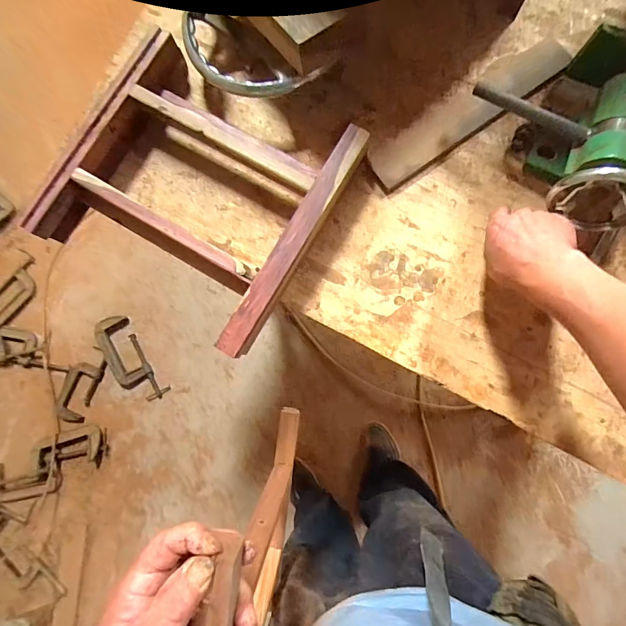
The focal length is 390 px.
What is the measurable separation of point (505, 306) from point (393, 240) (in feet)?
0.555

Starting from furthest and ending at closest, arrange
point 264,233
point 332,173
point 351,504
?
point 351,504 → point 264,233 → point 332,173

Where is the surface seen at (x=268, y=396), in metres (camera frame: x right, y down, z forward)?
(-0.143, 0.268, 1.233)

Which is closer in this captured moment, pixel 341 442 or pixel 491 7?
pixel 491 7

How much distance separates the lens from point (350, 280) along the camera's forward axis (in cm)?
52.1

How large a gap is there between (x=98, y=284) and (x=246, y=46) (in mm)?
998

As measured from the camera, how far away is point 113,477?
1.221 m

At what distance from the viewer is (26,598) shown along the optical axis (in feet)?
3.919

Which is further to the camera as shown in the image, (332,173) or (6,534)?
(6,534)

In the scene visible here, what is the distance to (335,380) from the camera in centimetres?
121.2

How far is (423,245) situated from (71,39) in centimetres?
167.7

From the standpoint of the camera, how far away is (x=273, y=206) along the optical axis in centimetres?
54.2

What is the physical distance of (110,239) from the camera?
4.111 ft

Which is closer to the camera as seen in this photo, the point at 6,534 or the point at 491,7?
the point at 491,7

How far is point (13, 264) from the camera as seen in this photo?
49.94 inches

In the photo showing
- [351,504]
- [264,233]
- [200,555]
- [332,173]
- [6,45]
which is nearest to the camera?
[200,555]

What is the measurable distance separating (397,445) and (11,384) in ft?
4.103

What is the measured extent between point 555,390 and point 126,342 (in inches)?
46.63

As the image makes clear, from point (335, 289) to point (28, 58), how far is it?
5.299 ft

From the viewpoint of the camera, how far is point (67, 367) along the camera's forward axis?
1.232m

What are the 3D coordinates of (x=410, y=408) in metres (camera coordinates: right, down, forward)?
(0.297, 0.288, 1.170)

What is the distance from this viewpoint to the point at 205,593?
257mm

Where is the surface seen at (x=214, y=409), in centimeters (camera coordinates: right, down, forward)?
(-31.4, 30.5, 122.5)
